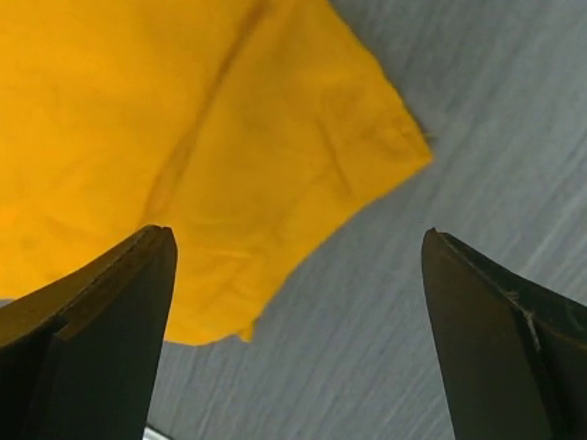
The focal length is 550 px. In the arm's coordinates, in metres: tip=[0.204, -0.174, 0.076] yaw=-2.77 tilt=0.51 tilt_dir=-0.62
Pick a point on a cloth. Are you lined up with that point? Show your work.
Cloth: pixel (107, 51)
Going straight down, the gripper lands at: (346, 151)
Gap right in the image ≈ -0.095 m
Gap up in the image ≈ 0.029 m
Image right, in the arm's axes = (cos(yaw), sin(yaw)) = (cos(-2.77), sin(-2.77)) = (-0.932, -0.363)
Image up, in the arm's axes = (-sin(yaw), cos(yaw)) = (0.363, -0.932)
Move = gap right × image right + gap up × image up = -0.095 × (-0.932, -0.363) + 0.029 × (0.363, -0.932) = (0.099, 0.007) m
Goal = tip + move = (0.204, -0.174) + (0.099, 0.007) = (0.303, -0.167) m
Length of the move = √(0.099² + 0.007²) = 0.099 m
Lined up (within 0.02 m)? 0.099 ≥ 0.02, so no
